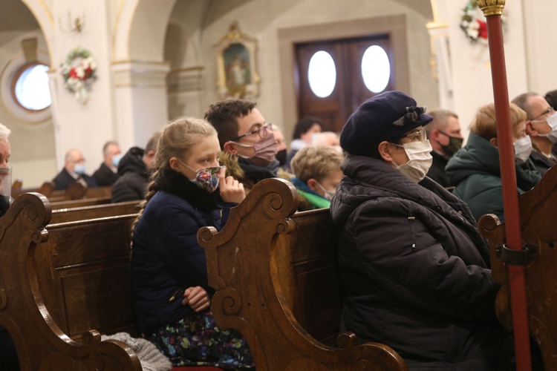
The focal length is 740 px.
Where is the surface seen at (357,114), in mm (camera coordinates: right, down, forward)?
(320, -287, 2977)

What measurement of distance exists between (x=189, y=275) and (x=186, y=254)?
12cm

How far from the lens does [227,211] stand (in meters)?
3.35

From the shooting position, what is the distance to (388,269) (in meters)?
2.69

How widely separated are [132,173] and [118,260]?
9.45ft

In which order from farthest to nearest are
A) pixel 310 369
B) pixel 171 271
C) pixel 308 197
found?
pixel 308 197 > pixel 171 271 > pixel 310 369

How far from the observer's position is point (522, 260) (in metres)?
2.33

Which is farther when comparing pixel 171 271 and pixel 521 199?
pixel 171 271

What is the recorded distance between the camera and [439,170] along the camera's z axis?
5.31 m

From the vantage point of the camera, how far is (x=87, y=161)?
11945 millimetres

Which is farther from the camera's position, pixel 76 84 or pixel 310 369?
pixel 76 84

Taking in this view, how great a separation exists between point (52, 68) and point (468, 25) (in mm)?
6897

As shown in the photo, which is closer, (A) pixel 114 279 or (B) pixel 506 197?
(B) pixel 506 197

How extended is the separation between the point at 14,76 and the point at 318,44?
6921 mm

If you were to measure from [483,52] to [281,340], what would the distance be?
669cm

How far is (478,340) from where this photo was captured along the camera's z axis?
274 centimetres

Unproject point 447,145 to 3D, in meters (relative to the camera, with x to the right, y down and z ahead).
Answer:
(1.30, -0.31, 5.66)

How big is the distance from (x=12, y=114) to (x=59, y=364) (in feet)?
44.6

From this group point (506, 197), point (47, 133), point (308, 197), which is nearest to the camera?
point (506, 197)

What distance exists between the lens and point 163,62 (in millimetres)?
12203

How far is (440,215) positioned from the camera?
2.82 meters

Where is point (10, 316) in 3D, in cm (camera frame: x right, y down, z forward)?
(-119, 58, 326)

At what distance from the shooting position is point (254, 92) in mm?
13305
